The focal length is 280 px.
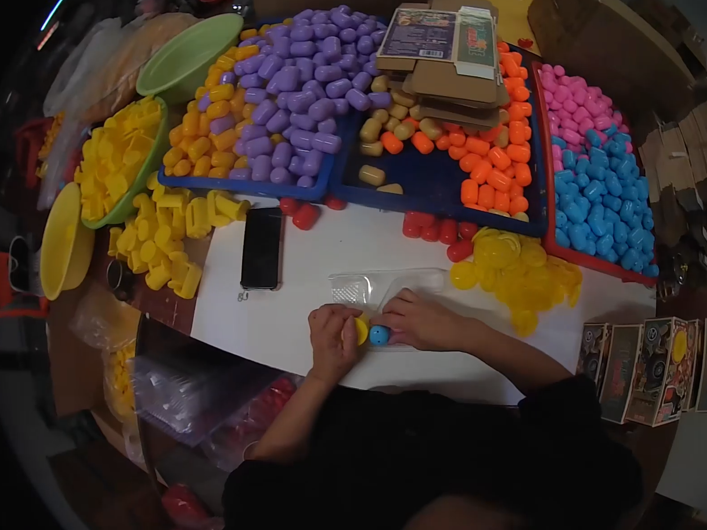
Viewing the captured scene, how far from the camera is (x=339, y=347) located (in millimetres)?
374

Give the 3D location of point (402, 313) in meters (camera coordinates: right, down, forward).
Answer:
(0.067, 0.068, 0.382)

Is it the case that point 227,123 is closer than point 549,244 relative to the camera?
No

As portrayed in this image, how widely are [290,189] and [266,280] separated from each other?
6.23 inches

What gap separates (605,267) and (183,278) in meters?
0.798

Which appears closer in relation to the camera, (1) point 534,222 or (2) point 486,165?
(1) point 534,222

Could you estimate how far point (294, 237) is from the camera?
482 mm

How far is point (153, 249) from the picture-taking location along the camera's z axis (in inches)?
17.22

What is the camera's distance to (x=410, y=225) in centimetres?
44.8

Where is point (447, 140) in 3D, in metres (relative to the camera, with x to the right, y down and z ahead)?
(0.171, -0.235, 0.461)

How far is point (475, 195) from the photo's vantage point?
1.483 ft

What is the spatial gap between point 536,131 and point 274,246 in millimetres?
553

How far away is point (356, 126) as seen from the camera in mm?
445

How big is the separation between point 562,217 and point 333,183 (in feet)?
1.325

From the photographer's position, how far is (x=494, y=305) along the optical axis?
0.424 metres

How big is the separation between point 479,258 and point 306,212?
0.308m

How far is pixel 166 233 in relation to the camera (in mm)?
446

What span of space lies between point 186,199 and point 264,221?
18.3 centimetres

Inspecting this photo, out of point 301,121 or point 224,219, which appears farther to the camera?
point 224,219

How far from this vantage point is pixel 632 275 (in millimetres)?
346

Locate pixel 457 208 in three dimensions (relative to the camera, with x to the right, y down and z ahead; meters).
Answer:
(0.172, -0.095, 0.434)
